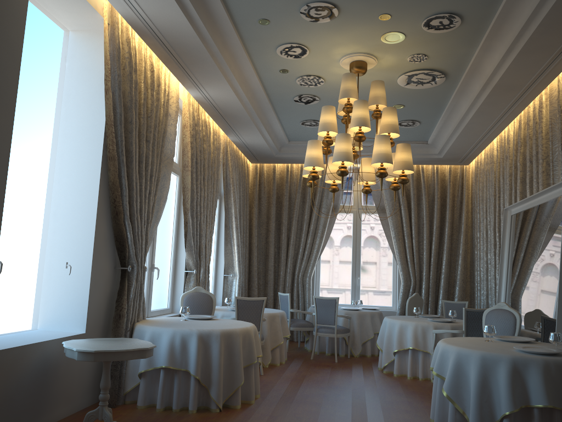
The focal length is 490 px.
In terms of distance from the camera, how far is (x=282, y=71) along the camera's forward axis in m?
6.94

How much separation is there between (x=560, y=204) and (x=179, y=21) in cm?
477

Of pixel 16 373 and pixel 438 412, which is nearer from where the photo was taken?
pixel 16 373

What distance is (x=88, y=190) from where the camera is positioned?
5.18m

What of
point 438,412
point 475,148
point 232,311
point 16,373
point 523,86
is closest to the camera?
point 16,373

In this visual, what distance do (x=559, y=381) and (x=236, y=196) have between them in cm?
686

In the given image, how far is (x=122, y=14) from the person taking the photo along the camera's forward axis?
5075 millimetres

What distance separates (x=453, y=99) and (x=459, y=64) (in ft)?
3.78

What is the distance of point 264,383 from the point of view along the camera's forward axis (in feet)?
21.4

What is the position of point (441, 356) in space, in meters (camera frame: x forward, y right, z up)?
(4.84, 1.60, -1.44)

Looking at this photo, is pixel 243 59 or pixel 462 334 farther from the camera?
pixel 462 334

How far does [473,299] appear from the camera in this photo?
10557 millimetres

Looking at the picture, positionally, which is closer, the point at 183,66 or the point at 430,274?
the point at 183,66

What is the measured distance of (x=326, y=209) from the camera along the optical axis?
11.1m

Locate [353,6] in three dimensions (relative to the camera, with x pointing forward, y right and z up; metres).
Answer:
(5.21, 0.78, 2.19)

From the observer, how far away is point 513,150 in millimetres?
8005

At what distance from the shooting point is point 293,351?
9.42 m

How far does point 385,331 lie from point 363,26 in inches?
187

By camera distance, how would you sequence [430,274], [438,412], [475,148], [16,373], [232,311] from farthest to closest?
[430,274] > [475,148] > [232,311] > [438,412] > [16,373]

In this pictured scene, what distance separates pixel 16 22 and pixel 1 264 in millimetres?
1910

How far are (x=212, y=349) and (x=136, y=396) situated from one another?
1.02 meters

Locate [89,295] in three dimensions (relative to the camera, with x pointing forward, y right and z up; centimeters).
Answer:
(502, -198, -87)

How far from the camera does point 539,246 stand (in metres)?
6.15
